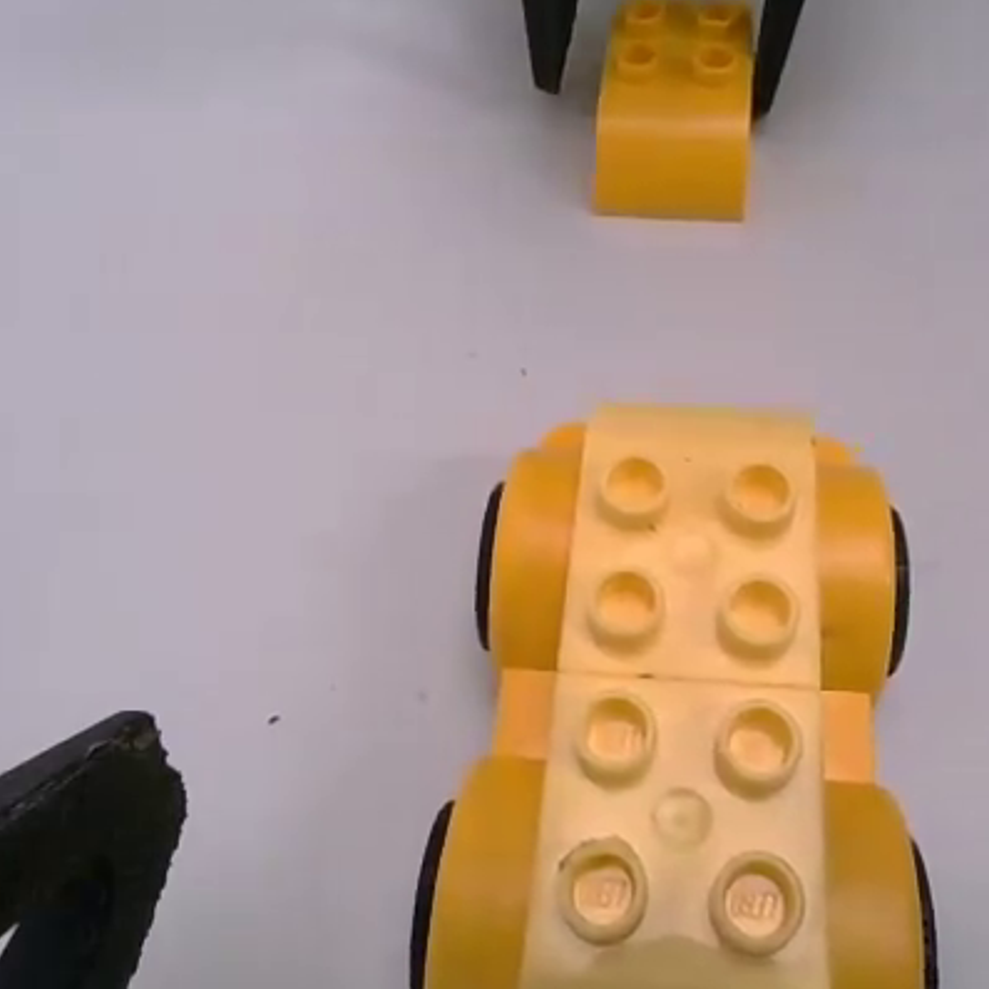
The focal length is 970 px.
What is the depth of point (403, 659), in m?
0.16
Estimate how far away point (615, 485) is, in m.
0.13
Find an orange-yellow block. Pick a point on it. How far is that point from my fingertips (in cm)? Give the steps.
Where the fingertips would meet: pixel (642, 774), depth ≈ 9.5 cm
Orange-yellow block: pixel (679, 63), depth ≈ 20.4 cm
Ahead = object depth − fingertip depth = 20.4 − 9.5 = 10.9 cm
Right of the fingertips ≈ 0.8 cm
Down from the fingertips ≈ -11.0 cm
Straight-line distance = √(ahead² + right² + down²) = √(10.9² + 0.8² + (-11.0)²) = 15.5 cm
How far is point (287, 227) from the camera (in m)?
0.21
